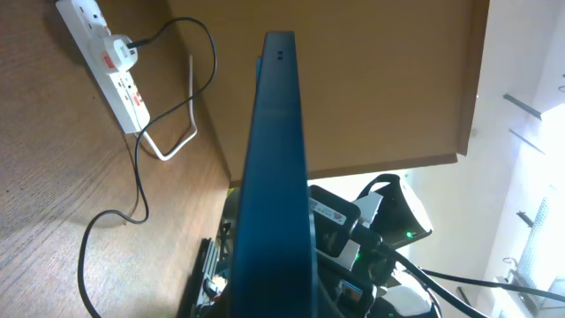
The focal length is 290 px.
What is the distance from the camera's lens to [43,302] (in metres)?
0.304

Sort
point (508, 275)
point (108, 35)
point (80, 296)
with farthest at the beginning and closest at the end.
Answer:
point (508, 275)
point (108, 35)
point (80, 296)

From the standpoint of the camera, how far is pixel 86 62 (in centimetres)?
42.0

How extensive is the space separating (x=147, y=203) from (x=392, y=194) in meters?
0.426

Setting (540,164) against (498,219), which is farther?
(498,219)

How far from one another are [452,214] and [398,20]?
10.282ft

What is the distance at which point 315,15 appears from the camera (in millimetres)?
741

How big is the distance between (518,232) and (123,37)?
380.4cm

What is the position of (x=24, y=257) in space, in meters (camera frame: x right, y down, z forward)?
(-0.266, 0.100, 0.292)

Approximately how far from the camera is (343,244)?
20.5 cm

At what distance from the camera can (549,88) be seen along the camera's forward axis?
2398 mm

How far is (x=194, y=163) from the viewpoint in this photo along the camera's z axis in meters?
0.740

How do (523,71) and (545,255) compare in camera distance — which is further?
(545,255)

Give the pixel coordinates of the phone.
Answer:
(274, 177)

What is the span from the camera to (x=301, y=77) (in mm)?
831

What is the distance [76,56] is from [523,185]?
3.620 meters

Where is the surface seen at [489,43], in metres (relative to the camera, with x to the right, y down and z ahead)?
(1.705, -0.957, 2.339)

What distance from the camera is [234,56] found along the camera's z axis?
81.0cm
